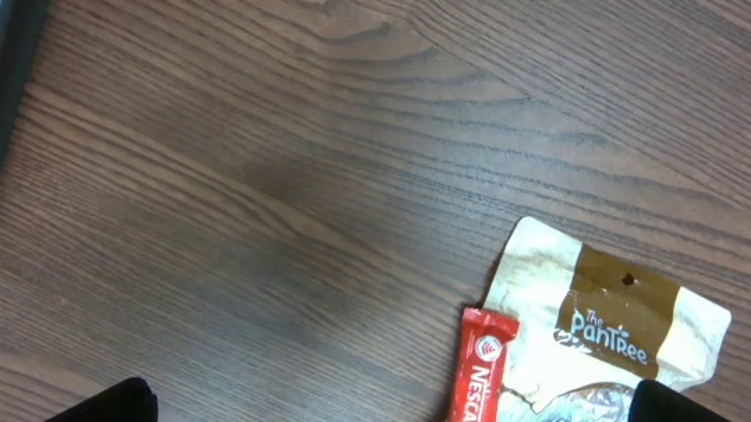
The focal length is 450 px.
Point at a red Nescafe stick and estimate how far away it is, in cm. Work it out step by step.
Pixel: (489, 329)
Opposite edges: (452, 400), (496, 407)
Apparent span = √((496 − 452)² + (407 − 400)²) = 45 px
Real span ≈ 2.7 cm
Depth = focal length × real span ÷ apparent span = 450 × 2.7 ÷ 45 = 27.0 cm
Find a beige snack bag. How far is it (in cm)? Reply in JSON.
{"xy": [619, 327], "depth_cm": 27.7}
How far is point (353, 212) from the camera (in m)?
0.279
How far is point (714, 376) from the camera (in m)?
0.304
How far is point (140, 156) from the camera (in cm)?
26.9
